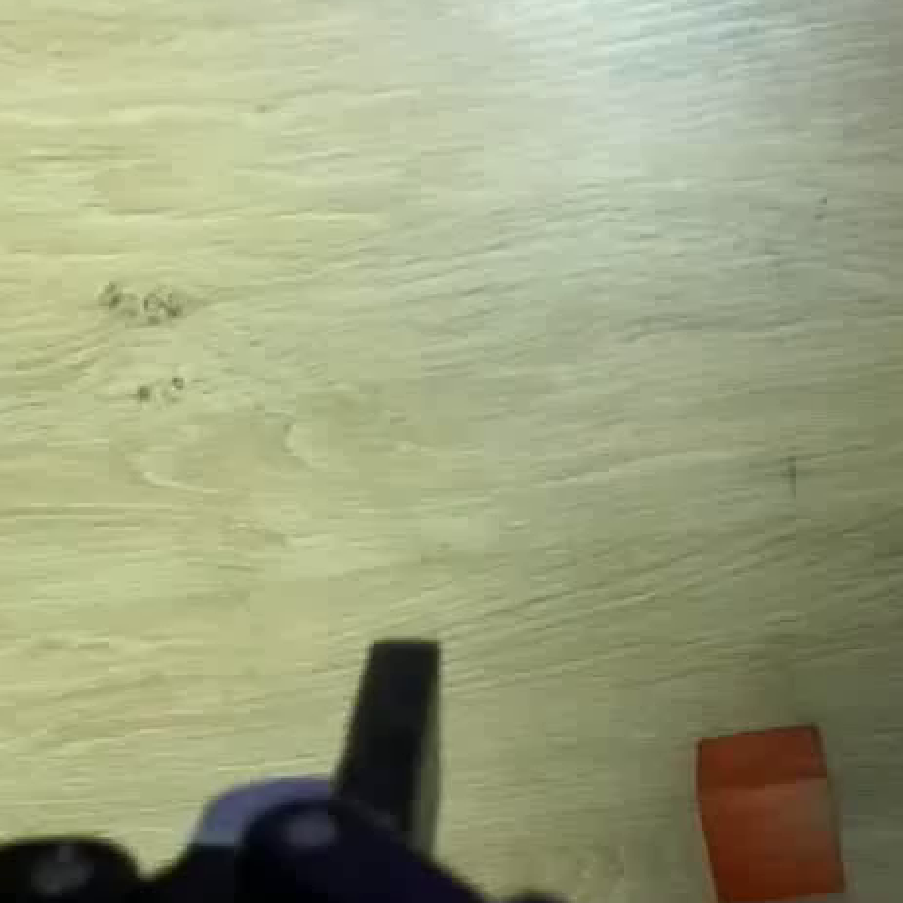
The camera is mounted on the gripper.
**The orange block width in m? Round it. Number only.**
0.04

